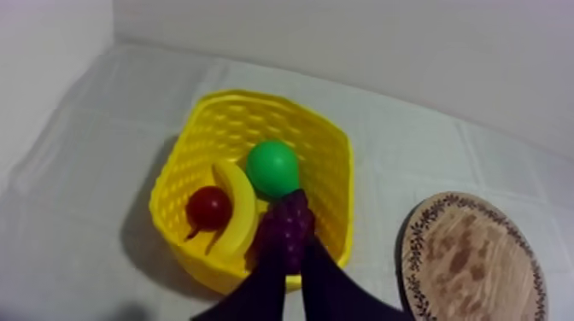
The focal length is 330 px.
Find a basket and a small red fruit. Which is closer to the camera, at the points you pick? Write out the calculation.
Basket: at (240, 119), depth ≈ 39.7 cm
Small red fruit: at (207, 207), depth ≈ 34.6 cm
Depths: 34.6 < 39.7
Closer to the camera: small red fruit
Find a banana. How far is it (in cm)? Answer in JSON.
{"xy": [231, 244], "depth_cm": 33.4}
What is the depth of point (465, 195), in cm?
48.9
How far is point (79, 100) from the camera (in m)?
0.46
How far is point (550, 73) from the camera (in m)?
0.53
